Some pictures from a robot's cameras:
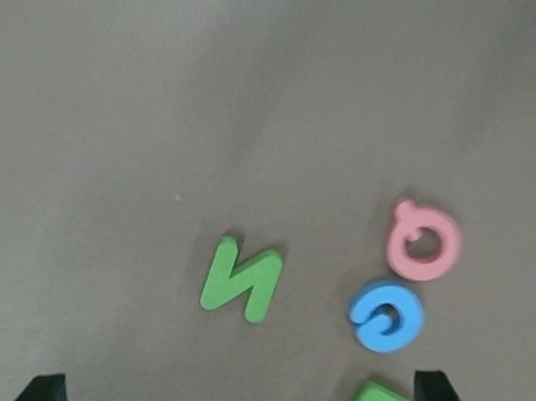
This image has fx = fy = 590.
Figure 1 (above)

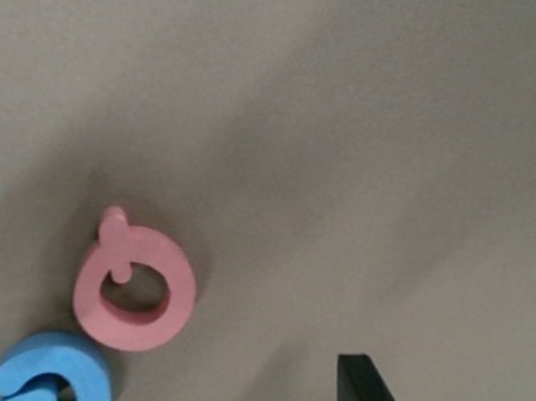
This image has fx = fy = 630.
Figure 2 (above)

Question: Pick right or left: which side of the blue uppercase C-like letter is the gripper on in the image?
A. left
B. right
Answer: B

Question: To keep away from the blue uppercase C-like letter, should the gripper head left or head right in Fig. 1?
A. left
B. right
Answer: A

